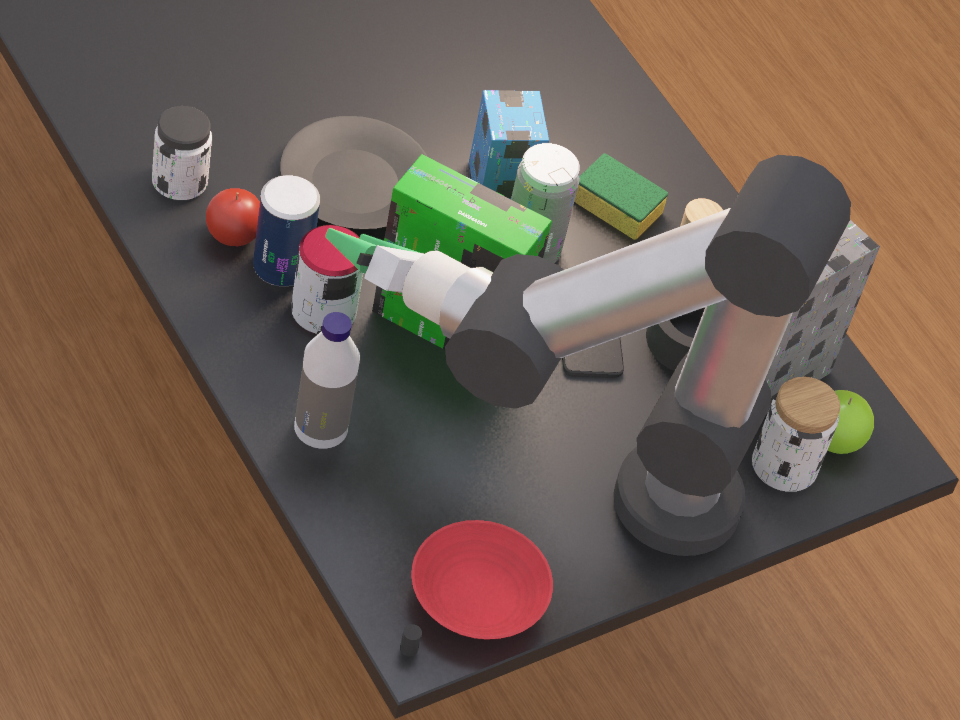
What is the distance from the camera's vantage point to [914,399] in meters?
3.871

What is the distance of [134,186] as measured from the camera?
3.071 m

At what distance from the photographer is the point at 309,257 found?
2894 millimetres

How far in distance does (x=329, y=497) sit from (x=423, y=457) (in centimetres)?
11.9

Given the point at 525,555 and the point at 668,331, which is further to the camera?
the point at 668,331

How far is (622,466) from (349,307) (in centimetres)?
35.3

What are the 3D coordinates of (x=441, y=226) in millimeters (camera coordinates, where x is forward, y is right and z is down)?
(2845, -41, -143)

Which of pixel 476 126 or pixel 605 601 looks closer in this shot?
pixel 605 601

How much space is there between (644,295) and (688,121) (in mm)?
1634

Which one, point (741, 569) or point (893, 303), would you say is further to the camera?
point (893, 303)

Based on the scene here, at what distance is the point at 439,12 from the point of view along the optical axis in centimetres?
332.5

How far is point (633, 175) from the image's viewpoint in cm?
314.3

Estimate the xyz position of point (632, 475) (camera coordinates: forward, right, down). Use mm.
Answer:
(2863, 165, 125)

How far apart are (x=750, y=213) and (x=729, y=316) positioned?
0.137m

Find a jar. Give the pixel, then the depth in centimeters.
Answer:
[181,153], 300.2 centimeters

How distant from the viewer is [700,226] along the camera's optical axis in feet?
8.373

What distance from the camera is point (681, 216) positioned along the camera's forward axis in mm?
3163

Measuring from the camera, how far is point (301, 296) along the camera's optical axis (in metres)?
2.935
